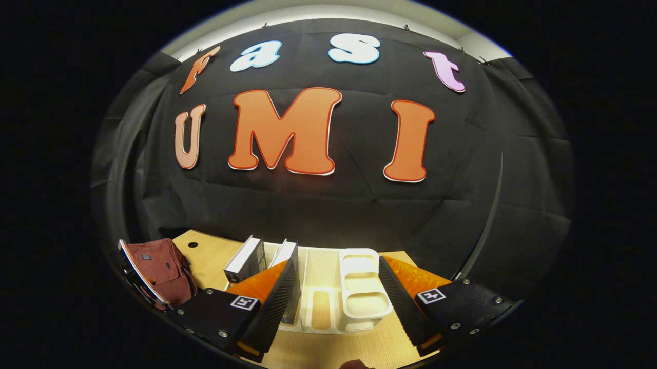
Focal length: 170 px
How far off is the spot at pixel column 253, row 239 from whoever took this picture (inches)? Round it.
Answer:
13 inches
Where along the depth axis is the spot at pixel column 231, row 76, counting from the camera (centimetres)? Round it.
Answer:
42 centimetres
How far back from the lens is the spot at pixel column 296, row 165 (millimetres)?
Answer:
479 millimetres
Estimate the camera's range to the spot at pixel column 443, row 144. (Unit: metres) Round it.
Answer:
0.46 metres
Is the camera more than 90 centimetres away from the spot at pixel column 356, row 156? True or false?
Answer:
false
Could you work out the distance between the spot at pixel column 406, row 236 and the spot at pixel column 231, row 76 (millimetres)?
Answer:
1011 millimetres
